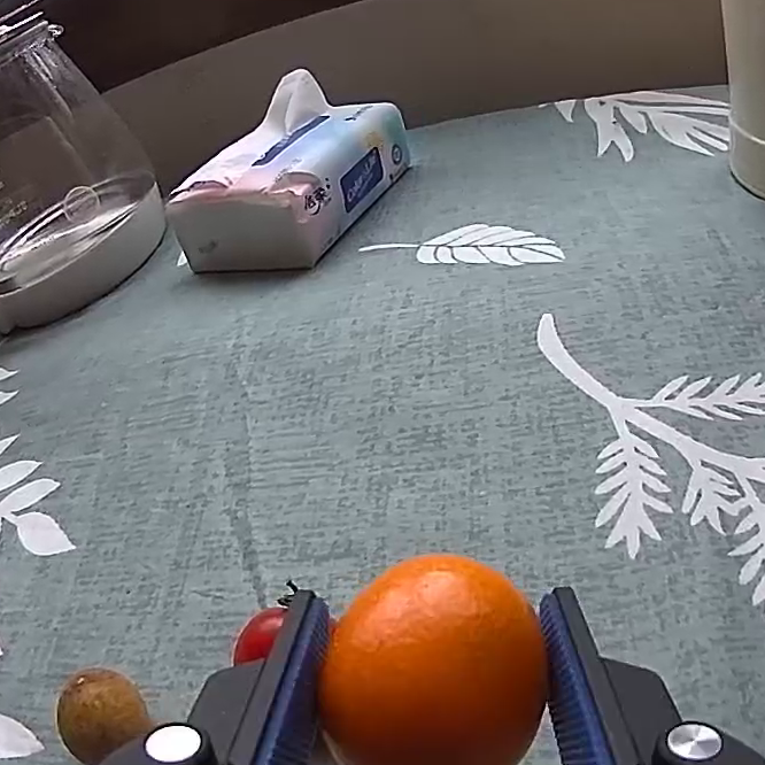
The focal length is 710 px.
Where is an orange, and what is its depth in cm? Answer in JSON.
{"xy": [437, 663], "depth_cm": 9.8}
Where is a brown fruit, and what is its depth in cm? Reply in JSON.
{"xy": [105, 715], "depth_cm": 15.1}
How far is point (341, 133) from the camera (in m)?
0.370
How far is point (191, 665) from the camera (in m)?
0.181
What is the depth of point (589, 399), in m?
0.221
